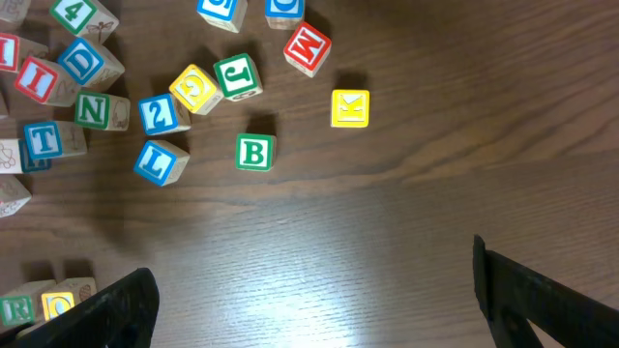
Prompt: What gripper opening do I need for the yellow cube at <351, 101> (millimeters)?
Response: 30 millimeters

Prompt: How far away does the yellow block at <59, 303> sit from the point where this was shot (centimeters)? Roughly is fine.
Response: 29 centimeters

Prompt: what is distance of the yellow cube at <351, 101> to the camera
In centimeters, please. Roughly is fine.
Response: 26 centimeters

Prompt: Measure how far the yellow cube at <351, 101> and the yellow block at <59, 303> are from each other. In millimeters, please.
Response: 322 millimeters

